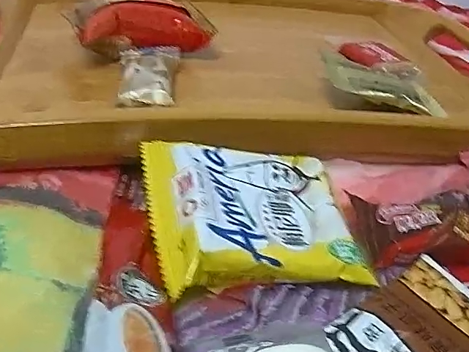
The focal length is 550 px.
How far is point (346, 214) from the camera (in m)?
0.231
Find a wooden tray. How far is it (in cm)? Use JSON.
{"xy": [37, 98], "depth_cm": 25.7}
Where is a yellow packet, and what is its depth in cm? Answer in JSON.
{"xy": [232, 217], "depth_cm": 20.3}
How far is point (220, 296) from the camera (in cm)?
19.3
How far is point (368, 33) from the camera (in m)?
0.428
